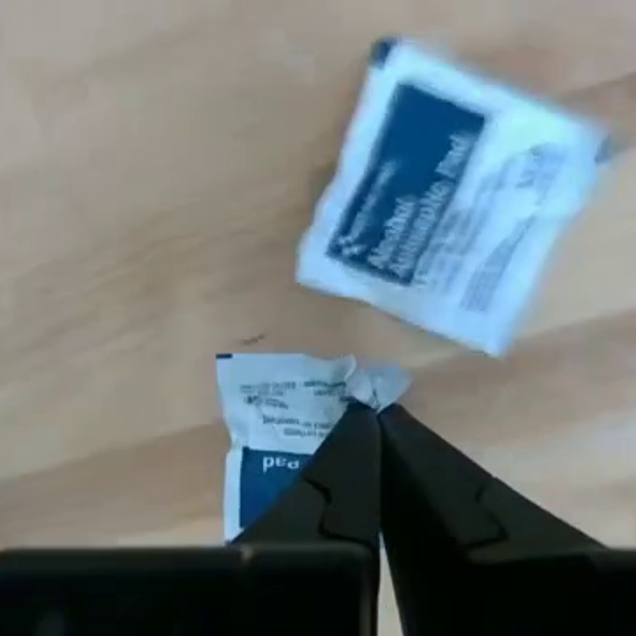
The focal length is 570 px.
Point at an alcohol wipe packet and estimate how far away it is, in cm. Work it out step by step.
Pixel: (469, 165)
Edge pixels: (408, 320), (497, 84)
Size in pixels = √((497 - 408)² + (320 - 84)²) = 252 px
Physical size ≈ 4.8 cm
Distance from the camera = focal length × physical size / size in pixels = 570 × 4.8 / 252 = 10.9 cm
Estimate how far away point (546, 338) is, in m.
0.124
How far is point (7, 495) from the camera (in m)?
0.137
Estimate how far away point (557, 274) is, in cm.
11.8
